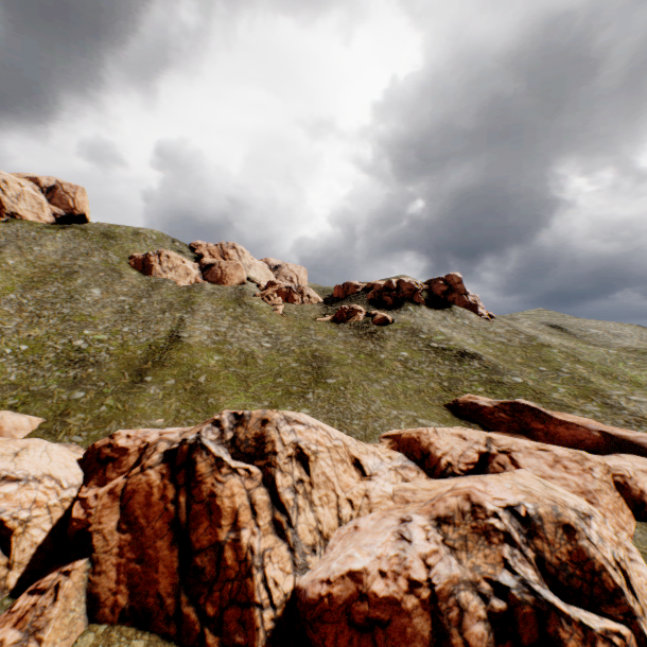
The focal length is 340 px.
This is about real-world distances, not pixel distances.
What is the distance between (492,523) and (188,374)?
3348 centimetres

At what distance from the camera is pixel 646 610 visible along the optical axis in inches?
657

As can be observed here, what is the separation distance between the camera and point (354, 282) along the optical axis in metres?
77.3

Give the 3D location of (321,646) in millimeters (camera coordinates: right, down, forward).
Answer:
(-67, 12896, 13407)

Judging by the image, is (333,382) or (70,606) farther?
(333,382)

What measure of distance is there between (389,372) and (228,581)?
32.3 m

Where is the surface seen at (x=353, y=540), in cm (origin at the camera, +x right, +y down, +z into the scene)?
(163, 1173, 1824)

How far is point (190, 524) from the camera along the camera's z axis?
17502mm

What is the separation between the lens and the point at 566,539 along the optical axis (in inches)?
632

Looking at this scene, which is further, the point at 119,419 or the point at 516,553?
the point at 119,419

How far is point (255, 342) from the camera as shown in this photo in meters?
51.9

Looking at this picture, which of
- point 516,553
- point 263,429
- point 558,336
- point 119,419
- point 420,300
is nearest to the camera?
point 516,553

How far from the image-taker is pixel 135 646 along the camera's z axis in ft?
48.1

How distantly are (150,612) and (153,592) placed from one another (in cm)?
75

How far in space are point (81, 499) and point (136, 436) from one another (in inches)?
175

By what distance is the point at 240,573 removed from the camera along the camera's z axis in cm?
1600

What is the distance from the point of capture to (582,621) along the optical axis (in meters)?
13.6

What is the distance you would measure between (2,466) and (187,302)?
44.7 meters

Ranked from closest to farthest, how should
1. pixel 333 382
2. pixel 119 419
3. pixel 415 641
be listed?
1. pixel 415 641
2. pixel 119 419
3. pixel 333 382

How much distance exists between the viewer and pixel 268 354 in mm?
48555

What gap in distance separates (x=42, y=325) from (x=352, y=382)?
43.9 metres

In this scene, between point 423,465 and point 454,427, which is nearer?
point 423,465

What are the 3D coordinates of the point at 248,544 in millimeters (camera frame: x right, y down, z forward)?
(-3708, 10970, 16643)
